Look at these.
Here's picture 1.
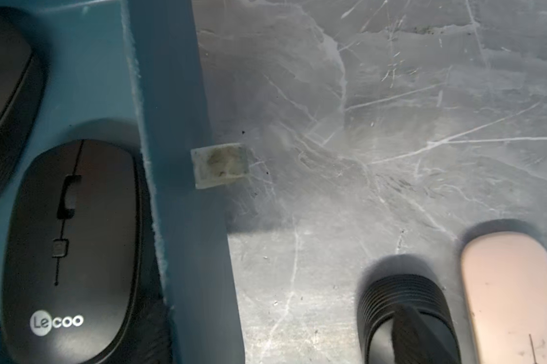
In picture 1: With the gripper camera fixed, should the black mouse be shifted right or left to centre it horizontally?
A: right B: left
A: right
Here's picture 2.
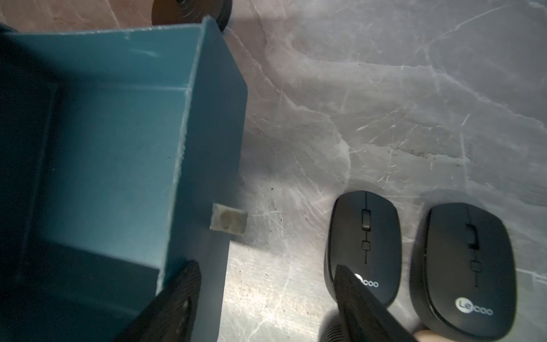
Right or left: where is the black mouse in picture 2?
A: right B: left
A: right
